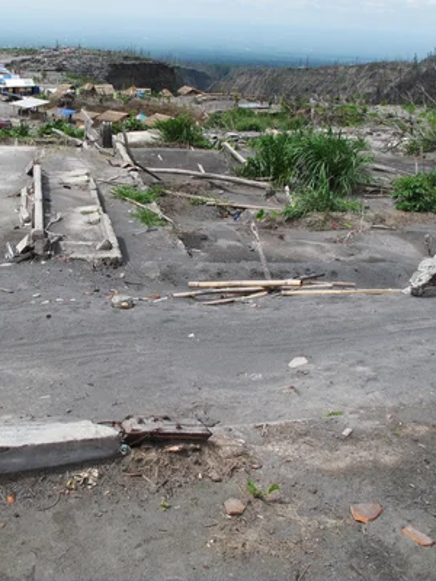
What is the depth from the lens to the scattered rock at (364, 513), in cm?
380.7
